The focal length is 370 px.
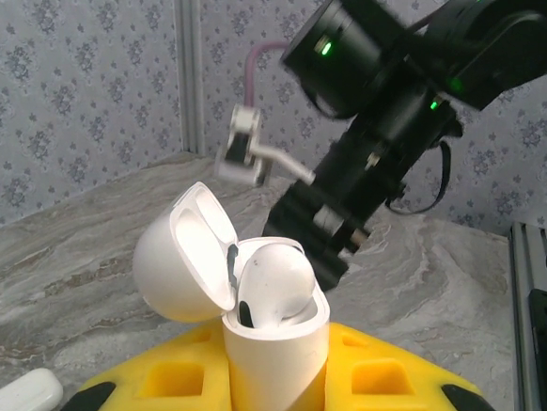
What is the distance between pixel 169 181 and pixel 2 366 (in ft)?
1.462

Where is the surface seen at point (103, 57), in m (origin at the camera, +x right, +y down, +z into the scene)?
(-0.316, -0.275, 0.681)

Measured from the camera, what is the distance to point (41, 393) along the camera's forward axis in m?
0.311

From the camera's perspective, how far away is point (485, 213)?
0.690 m

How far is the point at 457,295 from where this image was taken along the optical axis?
48.2 cm

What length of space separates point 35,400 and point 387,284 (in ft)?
1.334

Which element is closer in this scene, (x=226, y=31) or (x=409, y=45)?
(x=409, y=45)

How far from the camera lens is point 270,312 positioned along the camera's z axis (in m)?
0.068

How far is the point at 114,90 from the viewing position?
2.360 ft

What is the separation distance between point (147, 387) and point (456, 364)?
1.347ft

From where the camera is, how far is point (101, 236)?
55.8 centimetres

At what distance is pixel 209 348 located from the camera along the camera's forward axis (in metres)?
0.072

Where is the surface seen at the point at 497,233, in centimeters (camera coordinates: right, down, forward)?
(42.4, 5.3, 69.4)

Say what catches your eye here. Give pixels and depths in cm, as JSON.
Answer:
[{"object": "open case", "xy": [274, 357], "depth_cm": 6.4}]

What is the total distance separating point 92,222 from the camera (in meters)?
0.593

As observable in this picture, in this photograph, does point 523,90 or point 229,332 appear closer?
point 229,332

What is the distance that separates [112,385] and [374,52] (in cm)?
23.5

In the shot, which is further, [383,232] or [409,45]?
[383,232]
